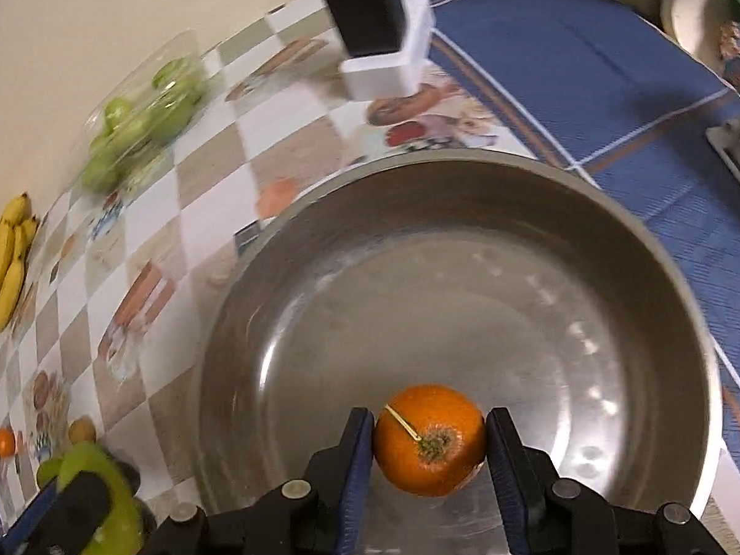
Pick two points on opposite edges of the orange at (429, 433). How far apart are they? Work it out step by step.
Physical size ≈ 3.6 cm
Edge pixels: (429, 384), (429, 496)
Apparent size = 496 - 384 = 112 px
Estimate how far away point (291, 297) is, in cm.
19.4
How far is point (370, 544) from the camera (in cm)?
15.7
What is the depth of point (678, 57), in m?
0.202
